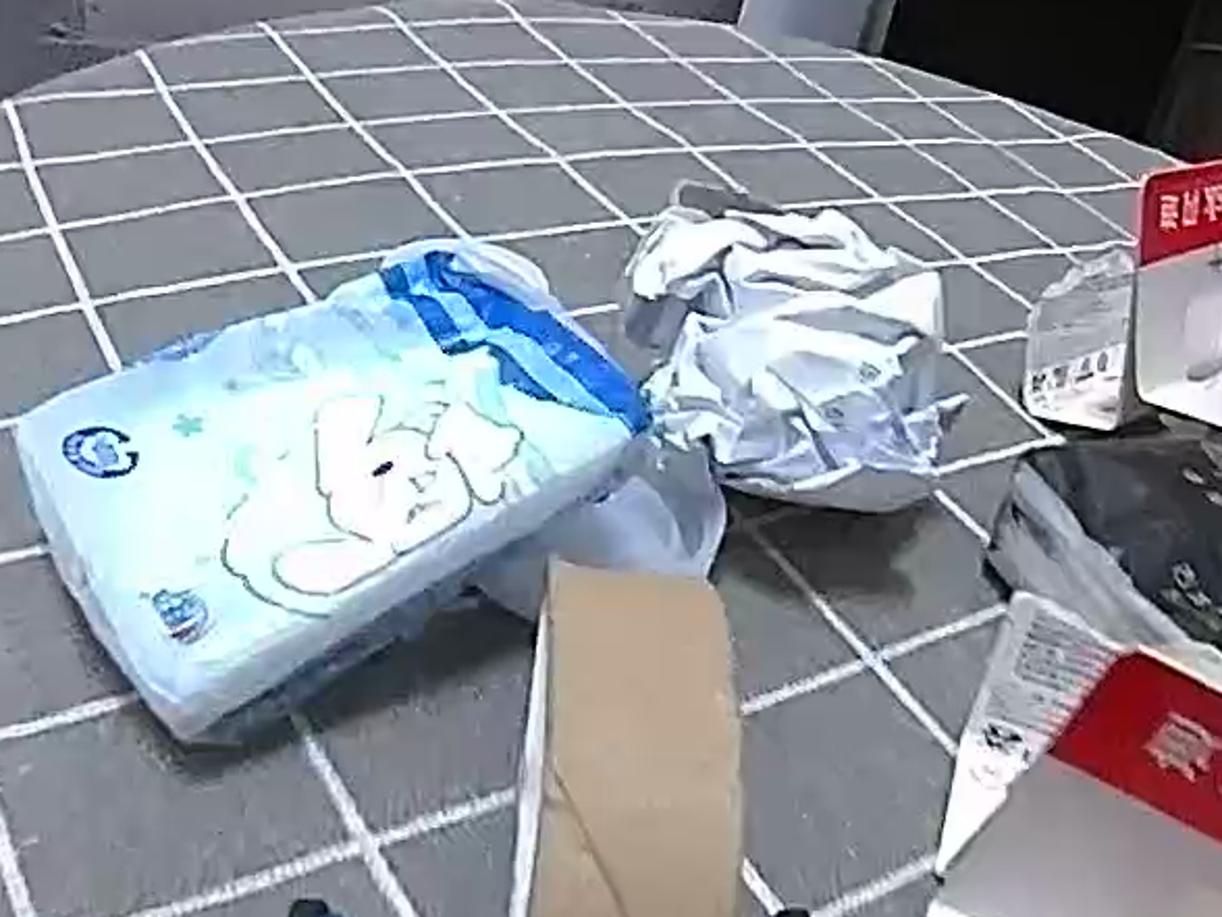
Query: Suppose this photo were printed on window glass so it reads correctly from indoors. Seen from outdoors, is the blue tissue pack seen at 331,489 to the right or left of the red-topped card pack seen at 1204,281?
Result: Right.
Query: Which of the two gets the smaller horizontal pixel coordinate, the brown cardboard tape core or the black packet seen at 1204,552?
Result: The brown cardboard tape core.
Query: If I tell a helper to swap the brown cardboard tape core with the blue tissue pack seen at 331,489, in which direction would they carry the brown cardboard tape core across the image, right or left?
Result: Left.
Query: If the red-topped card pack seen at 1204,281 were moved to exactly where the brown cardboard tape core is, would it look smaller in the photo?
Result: No.
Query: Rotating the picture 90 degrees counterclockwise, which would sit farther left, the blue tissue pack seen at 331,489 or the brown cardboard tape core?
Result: The blue tissue pack.
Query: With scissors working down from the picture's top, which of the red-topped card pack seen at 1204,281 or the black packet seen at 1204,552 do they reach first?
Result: The red-topped card pack.
